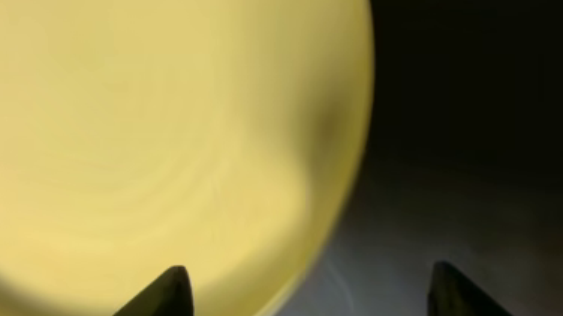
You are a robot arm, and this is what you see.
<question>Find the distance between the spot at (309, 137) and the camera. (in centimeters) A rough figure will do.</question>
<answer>The depth is 14 cm.</answer>
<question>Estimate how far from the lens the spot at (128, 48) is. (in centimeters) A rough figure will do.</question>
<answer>Looks like 15 cm.</answer>
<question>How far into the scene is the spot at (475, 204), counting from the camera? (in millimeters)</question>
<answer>It's 129 mm away.</answer>
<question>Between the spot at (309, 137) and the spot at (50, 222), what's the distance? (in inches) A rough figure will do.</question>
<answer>Just about 4 in.</answer>
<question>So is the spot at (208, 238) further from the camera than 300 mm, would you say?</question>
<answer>No</answer>
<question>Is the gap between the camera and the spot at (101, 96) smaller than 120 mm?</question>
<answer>No</answer>
